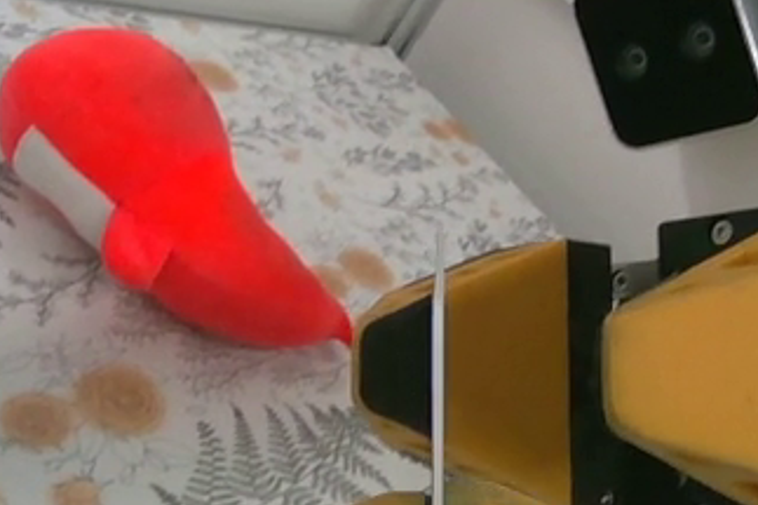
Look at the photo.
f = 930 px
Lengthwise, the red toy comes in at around 200 millimeters.
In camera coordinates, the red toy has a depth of 433 millimeters.
